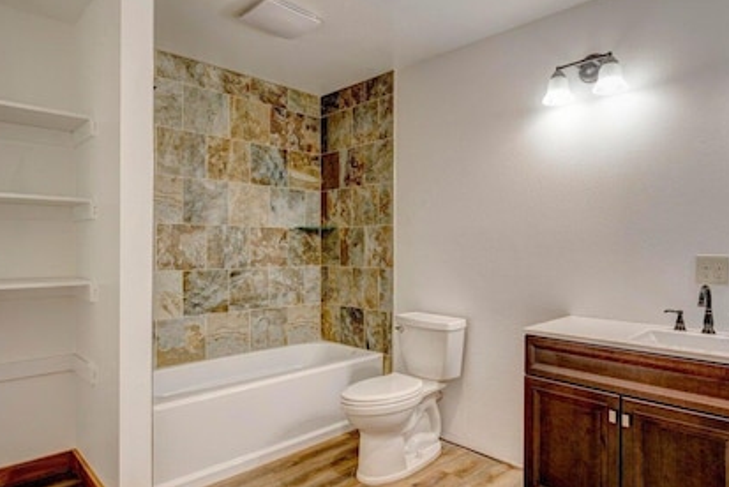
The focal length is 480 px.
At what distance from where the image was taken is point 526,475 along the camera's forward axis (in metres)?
1.98

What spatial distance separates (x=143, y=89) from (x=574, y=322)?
2255mm

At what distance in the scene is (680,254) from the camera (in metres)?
1.91

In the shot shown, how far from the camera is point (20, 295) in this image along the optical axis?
2708 mm

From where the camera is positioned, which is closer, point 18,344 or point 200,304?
point 18,344

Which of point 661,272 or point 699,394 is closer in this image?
point 699,394

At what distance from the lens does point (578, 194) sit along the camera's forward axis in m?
2.28

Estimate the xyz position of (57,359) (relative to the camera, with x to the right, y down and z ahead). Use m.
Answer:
(-1.63, 0.63, 2.84)

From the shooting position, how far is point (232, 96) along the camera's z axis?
3.48 metres

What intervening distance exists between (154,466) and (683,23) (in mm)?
3182

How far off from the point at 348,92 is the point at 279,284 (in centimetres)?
157

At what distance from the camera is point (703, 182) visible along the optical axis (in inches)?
72.3

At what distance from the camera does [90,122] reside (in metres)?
2.55

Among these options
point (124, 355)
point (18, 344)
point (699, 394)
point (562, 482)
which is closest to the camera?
point (699, 394)

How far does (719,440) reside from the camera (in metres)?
1.42

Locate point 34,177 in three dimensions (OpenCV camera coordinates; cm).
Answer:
(-171, -35, 278)

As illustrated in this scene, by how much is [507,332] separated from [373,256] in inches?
48.3

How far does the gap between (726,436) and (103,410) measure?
2.61 m

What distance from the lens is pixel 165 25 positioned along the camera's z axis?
2.82 m

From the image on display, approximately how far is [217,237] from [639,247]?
2670 millimetres

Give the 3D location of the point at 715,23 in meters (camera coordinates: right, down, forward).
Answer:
(1.47, -0.92, 1.80)

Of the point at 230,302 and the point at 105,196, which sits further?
the point at 230,302

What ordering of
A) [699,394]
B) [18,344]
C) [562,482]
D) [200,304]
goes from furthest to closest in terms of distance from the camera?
[200,304] > [18,344] > [562,482] > [699,394]
